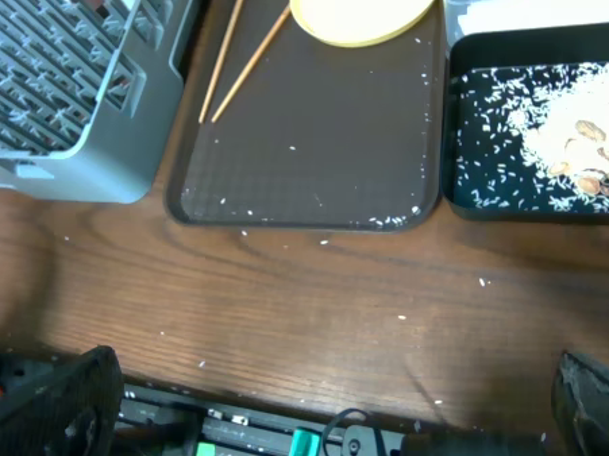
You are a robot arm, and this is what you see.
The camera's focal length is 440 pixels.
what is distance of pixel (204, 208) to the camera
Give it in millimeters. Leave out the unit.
488
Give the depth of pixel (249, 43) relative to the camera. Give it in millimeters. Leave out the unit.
558
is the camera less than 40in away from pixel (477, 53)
yes
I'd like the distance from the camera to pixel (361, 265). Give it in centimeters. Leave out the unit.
40
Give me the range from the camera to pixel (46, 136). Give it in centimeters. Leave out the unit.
59
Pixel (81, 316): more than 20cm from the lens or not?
yes
